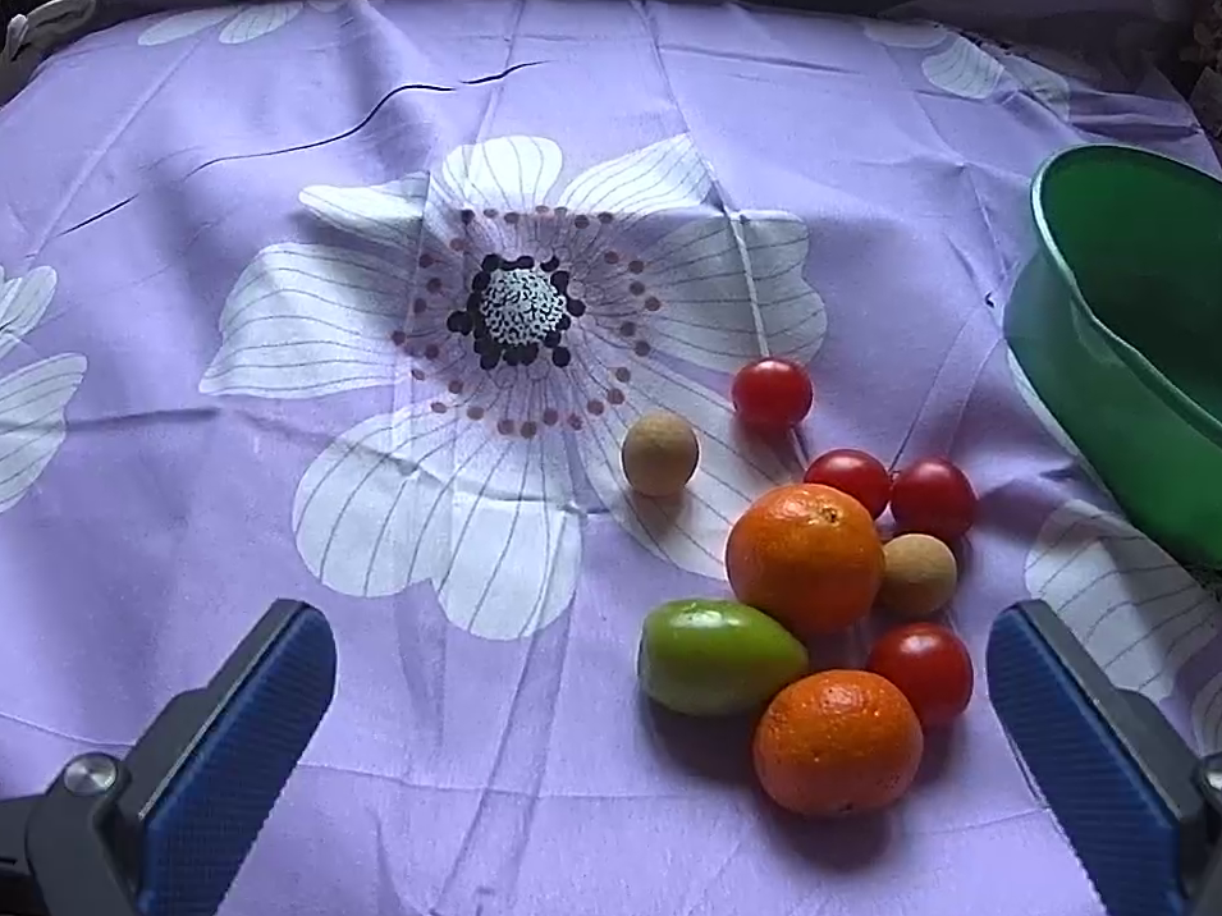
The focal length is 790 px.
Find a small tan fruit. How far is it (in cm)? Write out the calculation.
Location: (657, 452)
Opposite edges: (660, 412), (660, 498)
Size in pixels = 498 - 412 = 86 px
Actual size ~ 2.8 cm
Depth = focal length * actual size / size in pixels = 790 * 2.8 / 86 = 25.7 cm
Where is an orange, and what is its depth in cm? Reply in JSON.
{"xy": [834, 741], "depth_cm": 17.0}
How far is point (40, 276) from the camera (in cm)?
28.6
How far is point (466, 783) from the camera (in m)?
0.169
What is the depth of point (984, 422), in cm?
26.6
